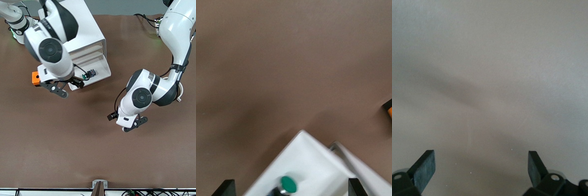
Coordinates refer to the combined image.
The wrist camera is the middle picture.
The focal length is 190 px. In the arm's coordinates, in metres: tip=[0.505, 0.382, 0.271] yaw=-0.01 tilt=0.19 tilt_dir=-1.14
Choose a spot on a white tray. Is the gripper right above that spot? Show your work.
White tray: pixel (308, 166)
Where the gripper would land: (288, 104)
Offset right in the image: about 0.037 m
Offset up in the image: about -0.117 m
Image right, in the arm's axes = (cos(yaw), sin(yaw)) = (cos(-0.01), sin(-0.01)) = (1.000, -0.010)
Image up, in the arm's axes = (-sin(yaw), cos(yaw)) = (0.010, 1.000)
Move = offset right * image right + offset up * image up = 0.037 * (1.000, -0.010) + (-0.117) * (0.010, 1.000) = (0.036, -0.117) m
Goal = tip + move = (0.505, 0.382) + (0.036, -0.117) = (0.541, 0.265) m
Length of the move = sqrt(0.036^2 + (-0.117)^2) = 0.122 m
Lined up (within 0.02 m)? 0.122 >= 0.02, so no
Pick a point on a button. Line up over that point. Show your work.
Button: pixel (281, 191)
Where the gripper would land: (288, 104)
Offset right in the image: about -0.019 m
Offset up in the image: about -0.139 m
Image right, in the arm's axes = (cos(yaw), sin(yaw)) = (cos(-0.01), sin(-0.01)) = (1.000, -0.010)
Image up, in the arm's axes = (-sin(yaw), cos(yaw)) = (0.010, 1.000)
Move = offset right * image right + offset up * image up = -0.019 * (1.000, -0.010) + (-0.139) * (0.010, 1.000) = (-0.020, -0.139) m
Goal = tip + move = (0.505, 0.382) + (-0.020, -0.139) = (0.485, 0.243) m
Length of the move = sqrt((-0.020)^2 + (-0.139)^2) = 0.140 m
Lined up before the move (within 0.02 m)? 0.140 >= 0.02, so no
